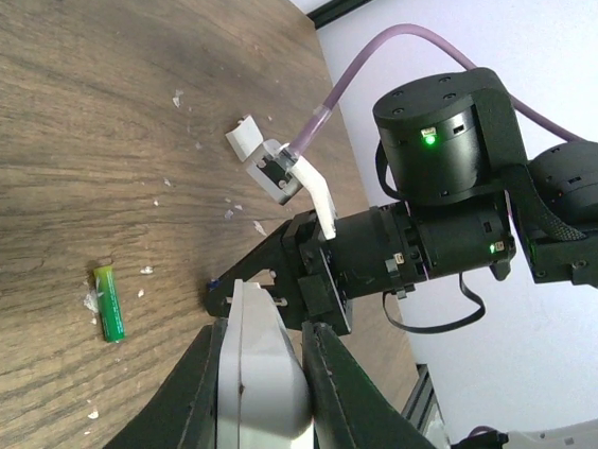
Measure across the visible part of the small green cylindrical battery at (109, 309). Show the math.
Physical size ≈ 4.3 cm
Opposite edges: (101, 266), (116, 341)
Apparent size = √((116 − 101)² + (341 − 266)²) = 76 px
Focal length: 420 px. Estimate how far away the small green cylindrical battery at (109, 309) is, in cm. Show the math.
Distance = focal length × physical size ÷ apparent size = 420 × 4.3 ÷ 76 = 23.8 cm
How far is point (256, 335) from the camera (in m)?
0.082
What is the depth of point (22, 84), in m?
0.241
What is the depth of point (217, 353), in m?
0.076
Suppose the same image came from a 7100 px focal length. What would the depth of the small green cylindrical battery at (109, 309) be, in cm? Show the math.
Distance = focal length × physical size ÷ apparent size = 7100 × 4.3 ÷ 76 = 401.7 cm
